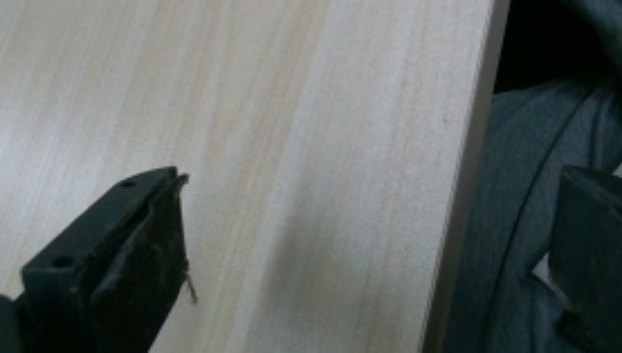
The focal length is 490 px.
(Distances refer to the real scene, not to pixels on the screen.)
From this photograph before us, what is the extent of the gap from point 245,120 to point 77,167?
0.066 m

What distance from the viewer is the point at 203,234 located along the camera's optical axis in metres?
0.129

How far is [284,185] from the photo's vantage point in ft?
0.399

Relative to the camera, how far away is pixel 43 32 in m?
0.192

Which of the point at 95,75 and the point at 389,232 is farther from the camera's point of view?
the point at 95,75

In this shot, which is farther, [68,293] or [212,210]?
[212,210]

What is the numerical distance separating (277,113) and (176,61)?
0.045 metres

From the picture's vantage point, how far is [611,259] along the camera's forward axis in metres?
0.078

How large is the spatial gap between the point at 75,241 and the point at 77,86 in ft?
0.391

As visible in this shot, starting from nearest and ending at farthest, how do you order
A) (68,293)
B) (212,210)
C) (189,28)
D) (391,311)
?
(68,293), (391,311), (212,210), (189,28)

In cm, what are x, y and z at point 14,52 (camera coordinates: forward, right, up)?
(19.8, -12.0, 5.0)

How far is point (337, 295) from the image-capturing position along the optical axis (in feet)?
0.354

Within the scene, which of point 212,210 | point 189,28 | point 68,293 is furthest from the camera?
point 189,28

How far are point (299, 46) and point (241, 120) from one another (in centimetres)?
2.6

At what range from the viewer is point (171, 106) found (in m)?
0.147

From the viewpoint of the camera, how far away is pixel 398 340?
100mm

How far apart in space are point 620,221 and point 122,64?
0.150m

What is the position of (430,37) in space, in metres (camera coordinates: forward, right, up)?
(0.113, 0.028, 0.033)

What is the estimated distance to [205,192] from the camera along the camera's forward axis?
133 millimetres

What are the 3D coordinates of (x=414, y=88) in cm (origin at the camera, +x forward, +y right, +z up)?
(11.2, 2.4, 2.0)

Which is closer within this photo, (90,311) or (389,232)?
(90,311)

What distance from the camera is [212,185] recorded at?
0.132 metres

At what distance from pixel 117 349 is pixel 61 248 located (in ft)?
0.055
